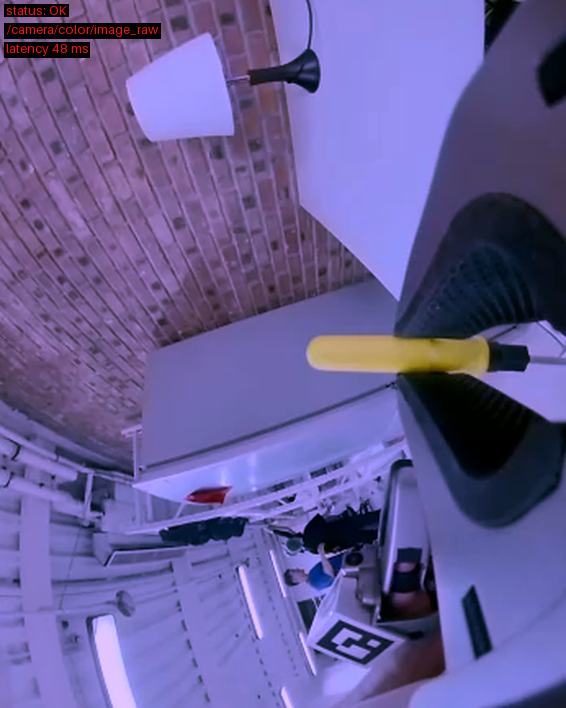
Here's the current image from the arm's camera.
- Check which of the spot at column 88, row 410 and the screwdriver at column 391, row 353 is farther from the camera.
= spot at column 88, row 410
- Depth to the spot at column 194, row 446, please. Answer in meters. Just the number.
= 0.706
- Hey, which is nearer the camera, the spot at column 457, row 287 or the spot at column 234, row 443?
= spot at column 457, row 287
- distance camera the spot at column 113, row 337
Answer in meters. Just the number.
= 0.956
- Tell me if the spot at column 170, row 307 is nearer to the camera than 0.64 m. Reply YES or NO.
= NO
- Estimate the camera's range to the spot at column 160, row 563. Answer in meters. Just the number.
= 2.245
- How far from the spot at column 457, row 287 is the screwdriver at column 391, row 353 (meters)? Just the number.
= 0.046
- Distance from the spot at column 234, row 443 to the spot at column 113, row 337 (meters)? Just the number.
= 0.734
